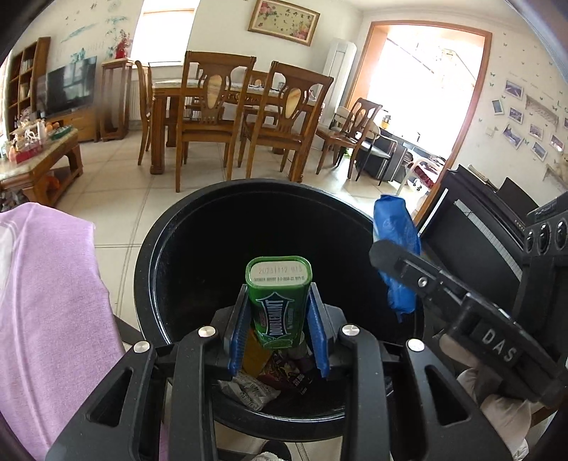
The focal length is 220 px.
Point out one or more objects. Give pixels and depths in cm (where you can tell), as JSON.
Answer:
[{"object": "black piano", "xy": [497, 227]}, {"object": "green Doublemint container", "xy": [279, 305], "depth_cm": 10.6}, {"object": "purple cloth", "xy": [46, 301]}, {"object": "open black trash bin", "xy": [170, 227], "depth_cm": 17.7}, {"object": "coffee table", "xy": [39, 160]}]

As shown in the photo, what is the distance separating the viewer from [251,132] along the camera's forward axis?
60.59 inches

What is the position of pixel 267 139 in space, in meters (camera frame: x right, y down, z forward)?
(-0.090, -0.737, 1.546)

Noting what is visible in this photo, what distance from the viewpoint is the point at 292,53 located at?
2.46 m

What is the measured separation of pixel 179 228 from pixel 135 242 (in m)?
1.15

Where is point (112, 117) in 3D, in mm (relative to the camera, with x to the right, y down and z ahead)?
(-2318, -1657, 2045)

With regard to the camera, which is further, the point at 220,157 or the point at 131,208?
the point at 220,157

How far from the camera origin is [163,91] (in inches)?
46.29

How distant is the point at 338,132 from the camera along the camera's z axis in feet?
8.60

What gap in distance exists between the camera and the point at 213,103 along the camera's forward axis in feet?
3.88

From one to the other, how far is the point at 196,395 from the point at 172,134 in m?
2.56

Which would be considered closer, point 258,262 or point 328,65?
point 258,262

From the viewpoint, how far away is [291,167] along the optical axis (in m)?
1.99

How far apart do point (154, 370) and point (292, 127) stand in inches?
71.02

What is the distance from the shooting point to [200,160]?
6.559ft

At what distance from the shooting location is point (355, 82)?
2.69m

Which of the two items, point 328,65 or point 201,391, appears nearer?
point 201,391

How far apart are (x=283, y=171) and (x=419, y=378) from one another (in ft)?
7.51
